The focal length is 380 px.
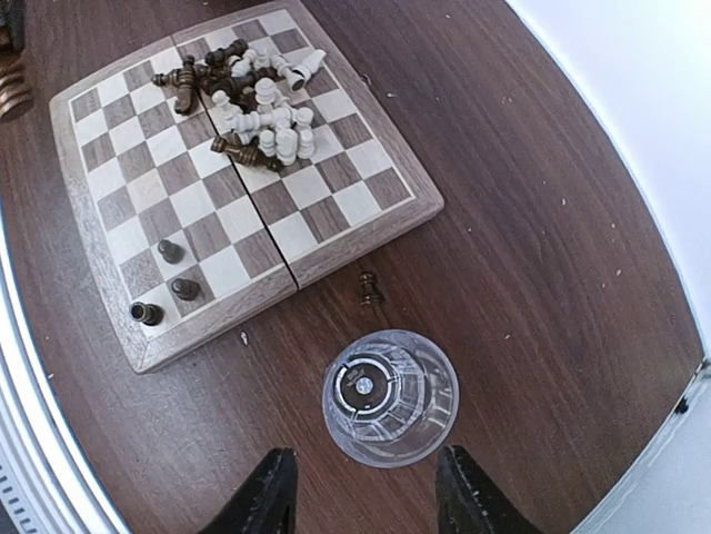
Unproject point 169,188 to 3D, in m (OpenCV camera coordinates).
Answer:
(-0.153, -0.060, 0.271)

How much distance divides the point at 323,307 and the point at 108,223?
7.54 inches

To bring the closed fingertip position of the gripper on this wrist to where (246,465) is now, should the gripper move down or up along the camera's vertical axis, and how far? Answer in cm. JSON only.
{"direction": "down", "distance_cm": 10.5}

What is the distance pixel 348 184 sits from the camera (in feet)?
0.993

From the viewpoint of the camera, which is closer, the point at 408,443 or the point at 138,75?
the point at 408,443

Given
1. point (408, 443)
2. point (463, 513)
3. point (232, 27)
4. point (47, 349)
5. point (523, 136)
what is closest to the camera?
point (463, 513)

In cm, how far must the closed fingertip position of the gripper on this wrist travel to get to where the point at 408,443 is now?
14.4

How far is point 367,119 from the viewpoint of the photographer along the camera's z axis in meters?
0.321

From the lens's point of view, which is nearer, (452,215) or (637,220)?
(452,215)

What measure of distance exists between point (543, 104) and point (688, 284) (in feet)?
1.129

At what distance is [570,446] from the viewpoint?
0.321m

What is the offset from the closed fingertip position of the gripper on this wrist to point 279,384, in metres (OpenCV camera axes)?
(-0.066, 0.040, 0.190)

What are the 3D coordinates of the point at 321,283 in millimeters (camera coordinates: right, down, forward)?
(-32, 16, 307)

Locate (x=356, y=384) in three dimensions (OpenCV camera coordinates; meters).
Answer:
(-0.004, 0.095, 0.289)

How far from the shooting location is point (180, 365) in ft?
0.880

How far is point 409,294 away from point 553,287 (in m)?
0.160

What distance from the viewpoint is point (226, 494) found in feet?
0.827

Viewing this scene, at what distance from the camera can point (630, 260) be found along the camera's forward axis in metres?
0.390

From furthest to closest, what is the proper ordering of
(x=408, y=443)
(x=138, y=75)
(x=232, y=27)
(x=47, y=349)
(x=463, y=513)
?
(x=232, y=27) > (x=138, y=75) > (x=47, y=349) > (x=408, y=443) > (x=463, y=513)

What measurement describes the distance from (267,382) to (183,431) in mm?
81

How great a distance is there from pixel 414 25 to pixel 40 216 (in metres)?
0.462

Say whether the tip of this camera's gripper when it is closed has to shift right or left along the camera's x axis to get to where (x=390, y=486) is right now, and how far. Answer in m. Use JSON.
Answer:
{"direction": "right", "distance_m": 0.023}

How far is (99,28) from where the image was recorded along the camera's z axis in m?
0.313

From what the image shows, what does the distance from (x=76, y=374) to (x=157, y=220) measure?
151mm

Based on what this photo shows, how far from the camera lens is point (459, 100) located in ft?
1.247

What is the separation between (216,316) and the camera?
0.259m

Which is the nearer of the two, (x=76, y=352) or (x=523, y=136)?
(x=76, y=352)
